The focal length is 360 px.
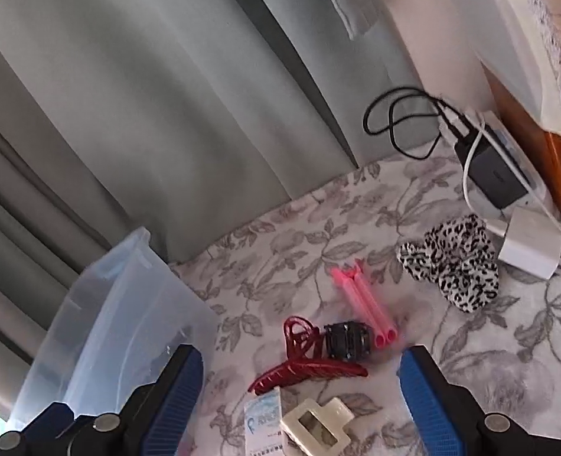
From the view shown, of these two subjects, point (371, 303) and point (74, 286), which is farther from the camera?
point (74, 286)

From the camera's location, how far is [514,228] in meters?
0.248

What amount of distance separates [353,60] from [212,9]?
177 millimetres

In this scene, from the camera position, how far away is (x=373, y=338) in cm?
28.6

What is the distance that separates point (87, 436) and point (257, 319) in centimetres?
38.0

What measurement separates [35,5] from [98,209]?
0.374m

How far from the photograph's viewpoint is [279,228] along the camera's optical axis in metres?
0.564

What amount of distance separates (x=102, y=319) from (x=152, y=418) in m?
0.276

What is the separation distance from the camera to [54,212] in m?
0.575

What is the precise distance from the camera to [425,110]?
0.456 meters

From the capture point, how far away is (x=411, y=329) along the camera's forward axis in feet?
0.966

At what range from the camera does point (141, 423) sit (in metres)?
0.075

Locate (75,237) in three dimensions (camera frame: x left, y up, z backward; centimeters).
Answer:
(38.6, -1.3, -60.6)

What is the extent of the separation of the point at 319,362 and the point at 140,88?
0.408 m

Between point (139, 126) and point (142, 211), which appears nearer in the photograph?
point (139, 126)

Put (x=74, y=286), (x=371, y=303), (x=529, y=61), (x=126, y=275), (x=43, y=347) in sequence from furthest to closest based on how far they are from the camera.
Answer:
(x=74, y=286) > (x=43, y=347) > (x=126, y=275) > (x=371, y=303) > (x=529, y=61)

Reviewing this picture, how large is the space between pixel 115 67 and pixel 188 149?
16.5 centimetres

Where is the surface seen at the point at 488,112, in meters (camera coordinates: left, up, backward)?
(-0.259, 0.151, -0.389)

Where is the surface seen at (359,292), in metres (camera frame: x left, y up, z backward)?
(-0.077, -0.062, -0.341)

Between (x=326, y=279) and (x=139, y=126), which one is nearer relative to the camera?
(x=326, y=279)

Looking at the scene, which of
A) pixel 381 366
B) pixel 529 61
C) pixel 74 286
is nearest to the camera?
pixel 529 61

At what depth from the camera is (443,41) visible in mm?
384

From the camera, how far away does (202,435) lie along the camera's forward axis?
348mm
